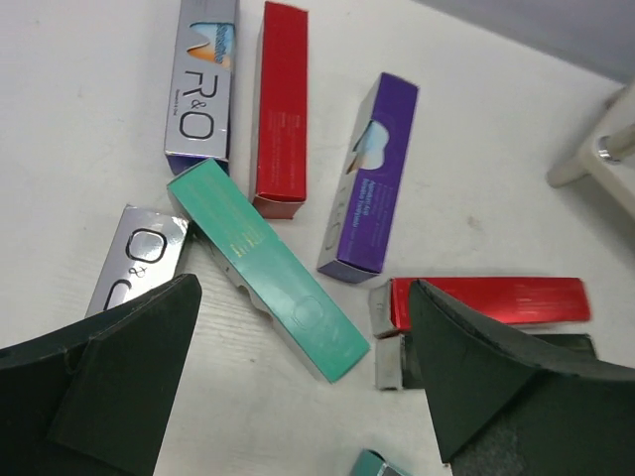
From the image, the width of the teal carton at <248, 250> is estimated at 40 mm.
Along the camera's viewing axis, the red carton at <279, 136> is 310 mm out.
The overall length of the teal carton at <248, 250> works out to 183 mm.
